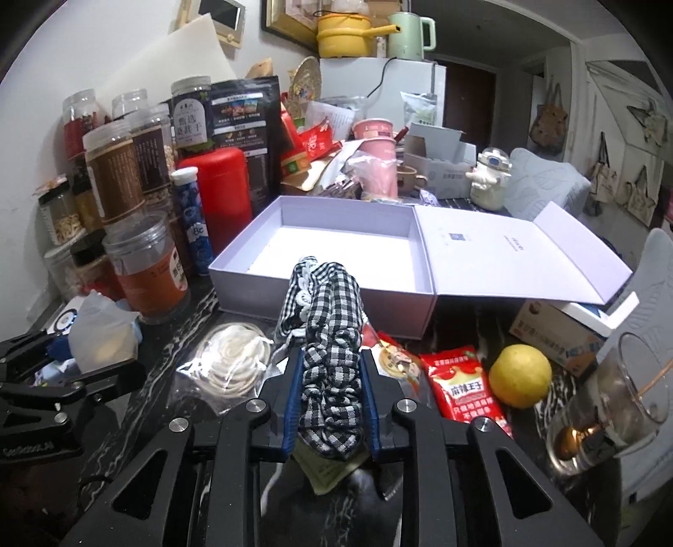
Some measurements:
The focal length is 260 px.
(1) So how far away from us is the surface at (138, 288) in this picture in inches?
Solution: 8.6
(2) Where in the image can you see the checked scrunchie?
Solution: (332, 337)
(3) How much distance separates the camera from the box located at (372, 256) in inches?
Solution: 14.3
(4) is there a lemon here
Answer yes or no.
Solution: yes
